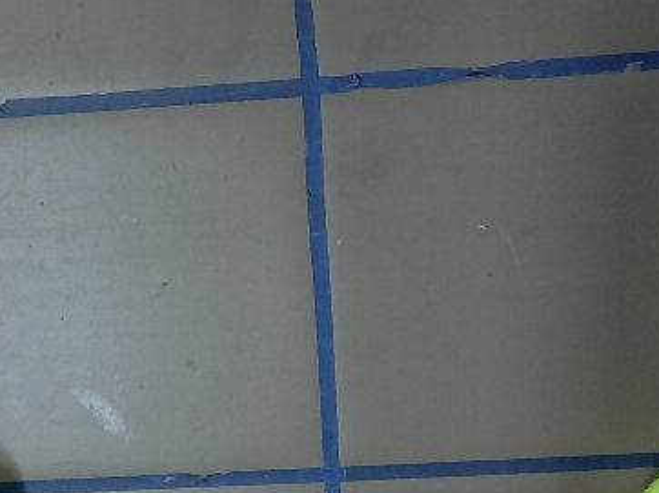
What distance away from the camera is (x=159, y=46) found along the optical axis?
0.467m

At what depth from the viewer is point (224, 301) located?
1.642 ft

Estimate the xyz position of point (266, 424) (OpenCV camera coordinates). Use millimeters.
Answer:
(-39, 110, 518)

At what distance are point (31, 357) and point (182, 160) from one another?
156 millimetres

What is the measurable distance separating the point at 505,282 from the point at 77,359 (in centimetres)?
26.2

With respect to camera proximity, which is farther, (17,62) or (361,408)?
(361,408)

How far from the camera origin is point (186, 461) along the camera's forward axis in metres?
0.524

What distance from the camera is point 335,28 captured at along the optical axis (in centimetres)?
46.6

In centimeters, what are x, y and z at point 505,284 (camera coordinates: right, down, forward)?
(10.3, 2.2, 49.9)

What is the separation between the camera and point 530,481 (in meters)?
0.526

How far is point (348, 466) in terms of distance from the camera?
524mm

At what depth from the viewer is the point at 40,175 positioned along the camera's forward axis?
1.586ft

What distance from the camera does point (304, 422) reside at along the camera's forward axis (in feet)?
1.699

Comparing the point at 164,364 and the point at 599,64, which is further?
the point at 164,364

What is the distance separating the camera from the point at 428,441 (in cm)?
52.0

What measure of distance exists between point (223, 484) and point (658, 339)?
279mm

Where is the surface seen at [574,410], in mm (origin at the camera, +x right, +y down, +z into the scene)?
(148, 99, 516)

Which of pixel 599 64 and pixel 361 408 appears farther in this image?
pixel 361 408

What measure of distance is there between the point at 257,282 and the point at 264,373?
0.058 metres

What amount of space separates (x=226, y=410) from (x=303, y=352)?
0.200 feet

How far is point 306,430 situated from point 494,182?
0.188 metres
